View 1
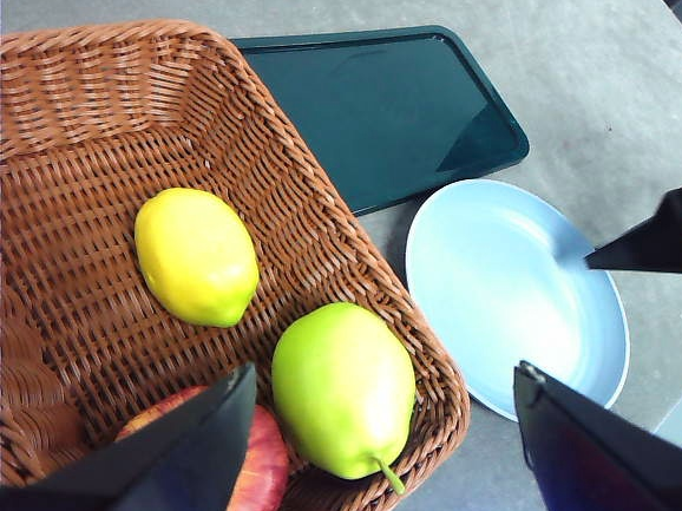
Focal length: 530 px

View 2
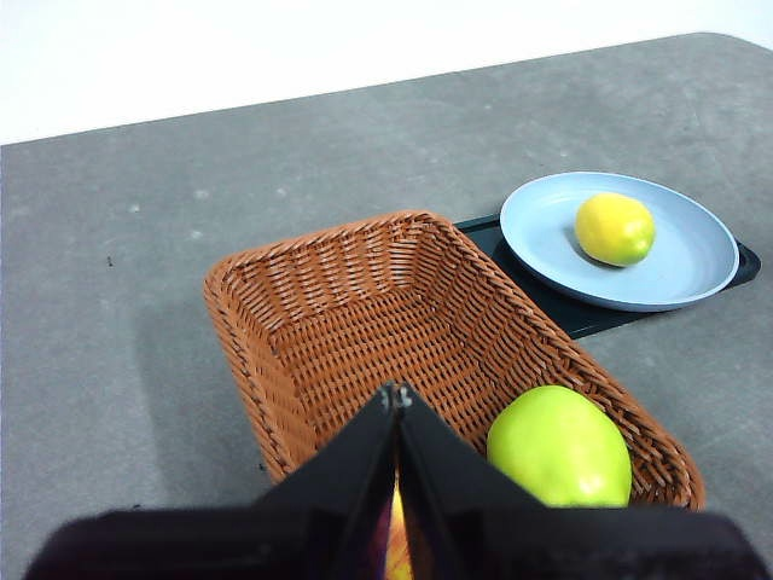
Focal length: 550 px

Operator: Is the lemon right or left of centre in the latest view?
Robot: Right.
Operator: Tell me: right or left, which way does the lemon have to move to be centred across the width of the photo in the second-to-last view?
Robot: Right.
